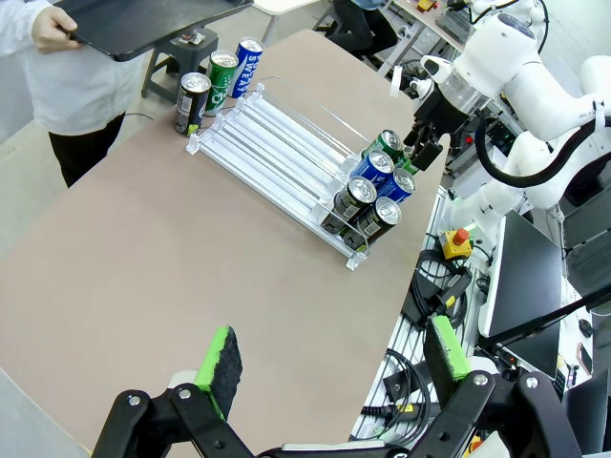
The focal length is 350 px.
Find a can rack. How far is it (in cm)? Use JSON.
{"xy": [293, 162], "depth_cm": 67.9}
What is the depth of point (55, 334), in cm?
37.1
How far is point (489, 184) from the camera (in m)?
0.910
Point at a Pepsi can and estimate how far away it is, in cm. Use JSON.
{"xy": [376, 166], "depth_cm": 56.8}
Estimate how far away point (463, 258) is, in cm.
92.4
